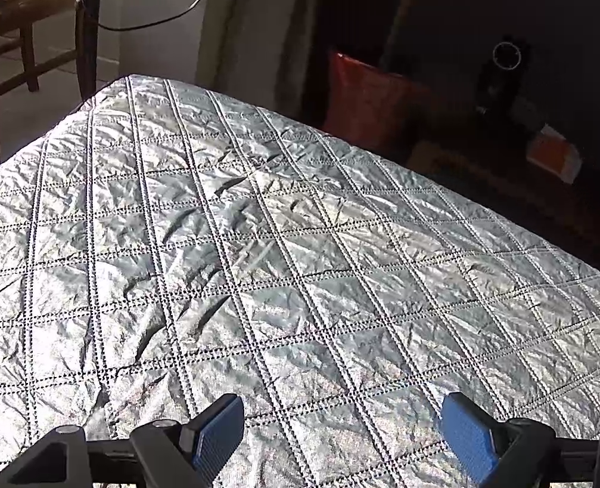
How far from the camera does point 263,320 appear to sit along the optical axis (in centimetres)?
30.0

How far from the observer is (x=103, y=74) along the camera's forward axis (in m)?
1.138

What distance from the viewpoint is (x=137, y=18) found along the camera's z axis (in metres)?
0.938

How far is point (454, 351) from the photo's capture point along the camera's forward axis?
311mm

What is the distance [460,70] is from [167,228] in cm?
86.9

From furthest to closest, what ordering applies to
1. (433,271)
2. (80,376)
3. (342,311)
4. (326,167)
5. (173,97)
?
(173,97) > (326,167) > (433,271) > (342,311) > (80,376)

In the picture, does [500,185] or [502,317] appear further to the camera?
[500,185]

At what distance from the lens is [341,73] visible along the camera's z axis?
2.867 feet

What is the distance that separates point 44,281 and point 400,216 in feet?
1.023

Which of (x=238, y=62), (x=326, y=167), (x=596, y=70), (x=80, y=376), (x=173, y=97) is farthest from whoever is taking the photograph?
(x=238, y=62)

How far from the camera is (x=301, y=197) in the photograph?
1.324 ft

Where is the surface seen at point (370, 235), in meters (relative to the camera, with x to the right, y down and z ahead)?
(0.062, -0.008, 0.387)

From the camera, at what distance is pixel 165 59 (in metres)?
0.996

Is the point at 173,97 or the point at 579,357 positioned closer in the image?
the point at 579,357

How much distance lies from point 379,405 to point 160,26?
100.2cm

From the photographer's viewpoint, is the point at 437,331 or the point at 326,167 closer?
the point at 437,331

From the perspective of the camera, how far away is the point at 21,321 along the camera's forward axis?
259mm

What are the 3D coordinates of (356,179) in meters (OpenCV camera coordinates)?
(0.056, -0.066, 0.448)

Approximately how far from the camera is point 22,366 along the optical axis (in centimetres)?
23.5

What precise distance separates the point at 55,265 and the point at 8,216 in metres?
0.082

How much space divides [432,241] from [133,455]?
1.132ft

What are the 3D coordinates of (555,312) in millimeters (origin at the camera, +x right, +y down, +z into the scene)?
(238, 60, 364)

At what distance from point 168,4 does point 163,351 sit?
915 millimetres
